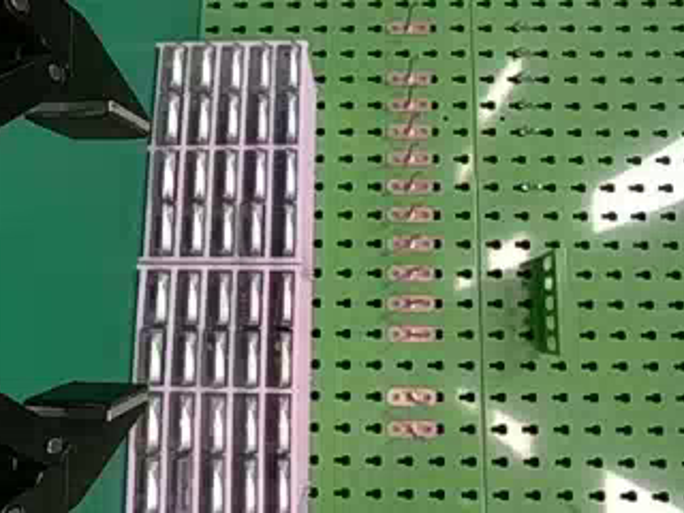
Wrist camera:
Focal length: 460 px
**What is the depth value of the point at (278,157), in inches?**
The point at (278,157) sits about 25.6 in away.

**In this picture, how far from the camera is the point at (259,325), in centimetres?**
60.7 cm.

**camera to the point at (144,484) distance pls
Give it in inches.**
23.1 in.

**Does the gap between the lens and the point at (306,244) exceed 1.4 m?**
no

